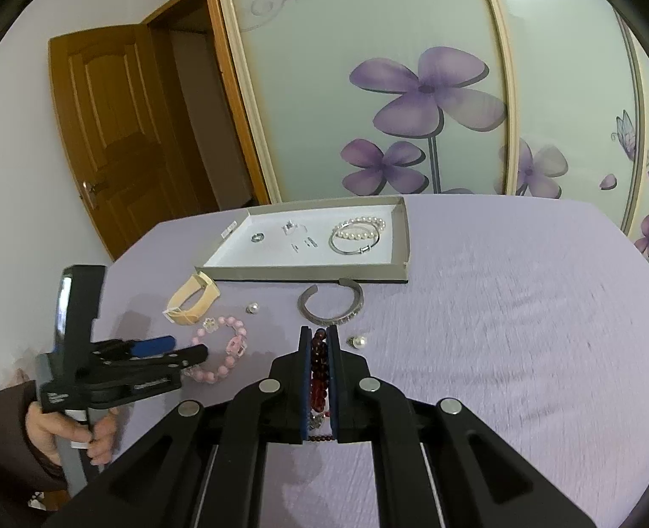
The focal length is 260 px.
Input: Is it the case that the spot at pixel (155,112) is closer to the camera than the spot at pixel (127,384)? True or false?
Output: false
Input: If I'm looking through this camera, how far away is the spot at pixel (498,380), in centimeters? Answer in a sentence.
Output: Measured from the camera, the spot at pixel (498,380) is 16.6 cm away.
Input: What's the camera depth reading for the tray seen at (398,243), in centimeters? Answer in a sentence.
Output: The distance from the camera to the tray seen at (398,243) is 34.6 cm.
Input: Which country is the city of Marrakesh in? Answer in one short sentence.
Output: Marrakesh is in Morocco.
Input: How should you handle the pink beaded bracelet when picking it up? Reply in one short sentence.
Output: I should grip it gently and lift it slowly so the string of beads doesn't snap.
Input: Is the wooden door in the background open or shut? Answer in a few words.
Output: It's open.
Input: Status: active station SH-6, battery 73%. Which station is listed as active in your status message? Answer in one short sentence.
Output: The active station is SH-6.
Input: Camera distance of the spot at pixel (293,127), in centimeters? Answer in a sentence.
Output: The camera depth at the spot at pixel (293,127) is 75.3 cm.
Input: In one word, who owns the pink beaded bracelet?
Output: Unknown
